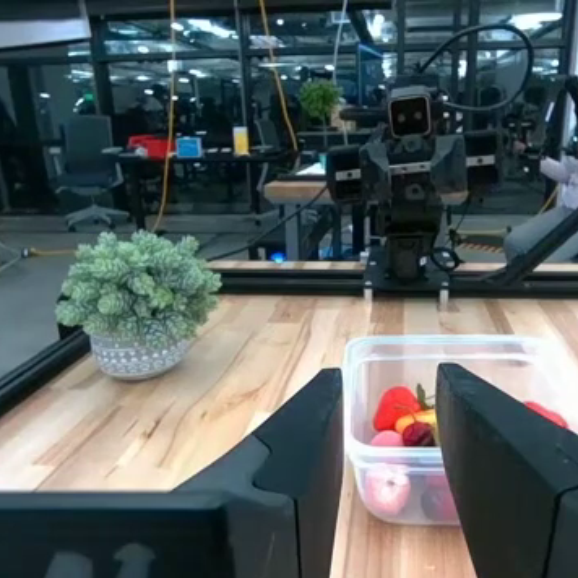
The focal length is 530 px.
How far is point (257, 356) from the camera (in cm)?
57.6
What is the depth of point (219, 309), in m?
0.72
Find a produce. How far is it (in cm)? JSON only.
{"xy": [400, 403], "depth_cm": 41.1}
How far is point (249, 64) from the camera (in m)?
3.96
